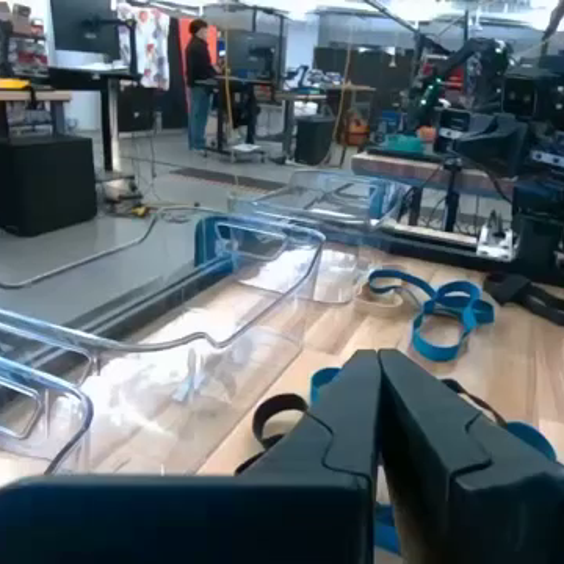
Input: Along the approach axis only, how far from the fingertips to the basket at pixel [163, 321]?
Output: 35.2 cm
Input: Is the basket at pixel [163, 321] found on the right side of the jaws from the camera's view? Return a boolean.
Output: False
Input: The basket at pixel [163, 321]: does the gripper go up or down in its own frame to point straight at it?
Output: Down
